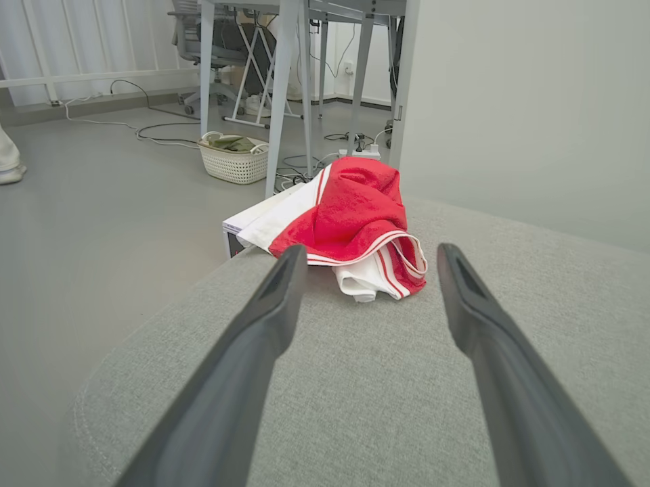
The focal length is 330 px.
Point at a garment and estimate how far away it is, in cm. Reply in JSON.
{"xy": [353, 222], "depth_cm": 34.5}
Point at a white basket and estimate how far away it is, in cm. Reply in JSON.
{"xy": [235, 159], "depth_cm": 136.0}
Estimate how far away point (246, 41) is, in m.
2.174
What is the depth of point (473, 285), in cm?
8.6
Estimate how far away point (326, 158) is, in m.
1.784
